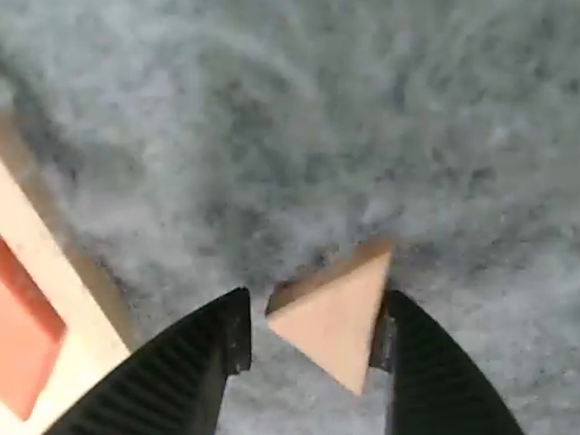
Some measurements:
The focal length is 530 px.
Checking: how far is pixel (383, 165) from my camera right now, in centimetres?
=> 10.3
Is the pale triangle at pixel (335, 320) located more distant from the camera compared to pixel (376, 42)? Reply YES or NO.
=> YES
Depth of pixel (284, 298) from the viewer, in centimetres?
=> 11.6
